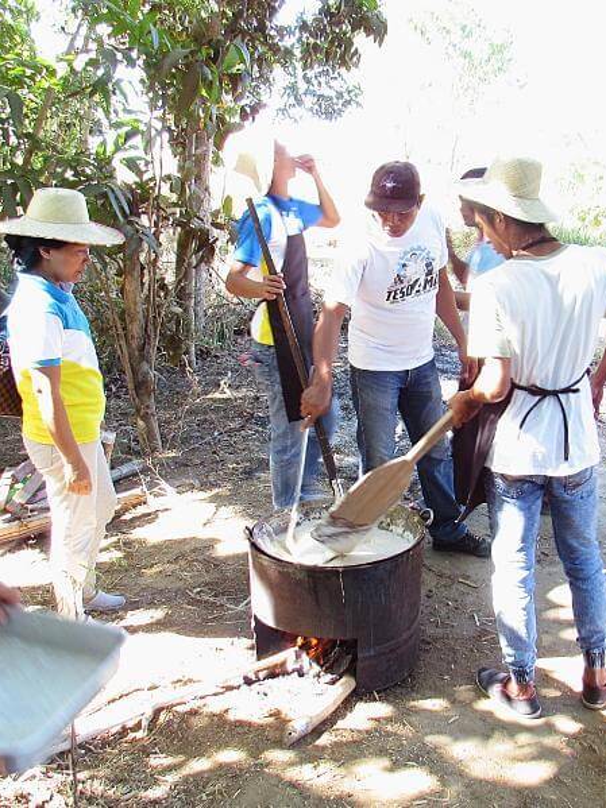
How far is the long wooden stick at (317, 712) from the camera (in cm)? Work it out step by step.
Edge pixels: (284, 743), (355, 679)
True span ≈ 34.9 cm
Span in the image = √((355 - 284)² + (743 - 679)²) = 96 px
Focal length ≈ 750 px
Depth = focal length × true span / span in the image = 750 × 34.9 / 96 = 272.7 cm
